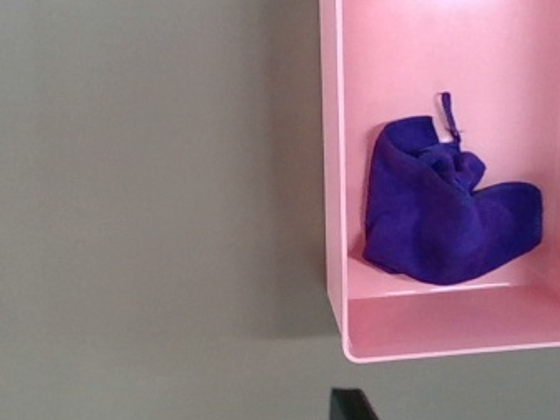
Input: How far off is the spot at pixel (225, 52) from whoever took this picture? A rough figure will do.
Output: It's roughly 56 cm from the lens.
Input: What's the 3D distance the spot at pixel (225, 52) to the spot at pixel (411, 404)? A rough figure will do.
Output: Looks like 40 cm.
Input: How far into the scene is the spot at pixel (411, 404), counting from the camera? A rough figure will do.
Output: The camera is 69 cm from the spot at pixel (411, 404).
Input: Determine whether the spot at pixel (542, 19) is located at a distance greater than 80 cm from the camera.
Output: No.
